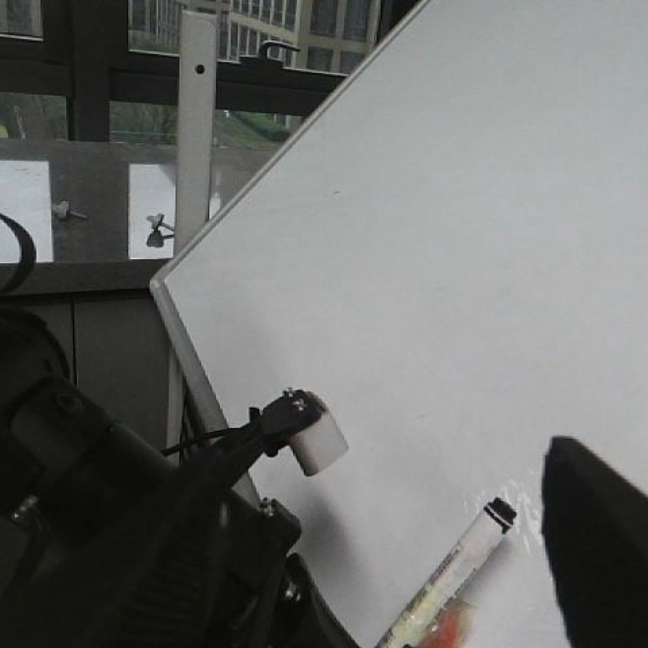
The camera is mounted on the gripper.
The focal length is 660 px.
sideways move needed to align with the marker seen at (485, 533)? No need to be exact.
0.05m right
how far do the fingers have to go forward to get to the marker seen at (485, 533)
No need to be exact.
0.17m
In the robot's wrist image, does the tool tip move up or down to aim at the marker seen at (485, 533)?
down
